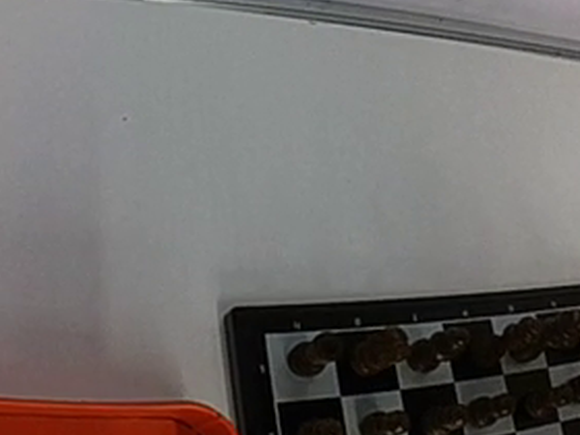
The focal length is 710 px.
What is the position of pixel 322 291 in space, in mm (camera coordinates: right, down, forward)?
(16, 38, 362)

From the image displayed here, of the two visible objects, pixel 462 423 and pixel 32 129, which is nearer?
pixel 462 423

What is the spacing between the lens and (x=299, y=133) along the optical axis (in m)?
0.40

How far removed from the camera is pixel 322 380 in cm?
32.6

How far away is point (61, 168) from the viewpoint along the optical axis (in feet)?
1.12

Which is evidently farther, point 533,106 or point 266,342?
point 533,106

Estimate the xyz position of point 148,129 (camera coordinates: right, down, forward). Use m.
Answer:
(-0.076, -0.046, 0.368)

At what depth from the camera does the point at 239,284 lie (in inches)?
13.70

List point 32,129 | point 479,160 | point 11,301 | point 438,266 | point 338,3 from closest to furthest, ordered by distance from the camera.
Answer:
point 11,301 < point 32,129 < point 438,266 < point 479,160 < point 338,3

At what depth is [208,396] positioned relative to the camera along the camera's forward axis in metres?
0.32

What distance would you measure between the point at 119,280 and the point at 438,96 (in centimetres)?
24.0

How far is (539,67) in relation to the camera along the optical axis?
499 mm

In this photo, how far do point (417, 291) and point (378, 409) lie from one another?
7.9 centimetres

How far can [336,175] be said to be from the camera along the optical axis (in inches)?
15.54

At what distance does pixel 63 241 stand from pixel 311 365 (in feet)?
0.43

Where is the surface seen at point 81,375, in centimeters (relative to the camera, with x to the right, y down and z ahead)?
(-9.3, 7.2, 30.4)

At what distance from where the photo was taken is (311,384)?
32.4 cm

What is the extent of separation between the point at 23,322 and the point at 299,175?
6.60 inches

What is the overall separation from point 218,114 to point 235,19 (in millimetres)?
72

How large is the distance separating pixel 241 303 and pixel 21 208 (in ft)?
0.38

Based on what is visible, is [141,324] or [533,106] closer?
[141,324]

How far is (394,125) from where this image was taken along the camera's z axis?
1.394 feet

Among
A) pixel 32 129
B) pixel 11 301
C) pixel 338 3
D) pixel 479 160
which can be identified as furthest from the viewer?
pixel 338 3
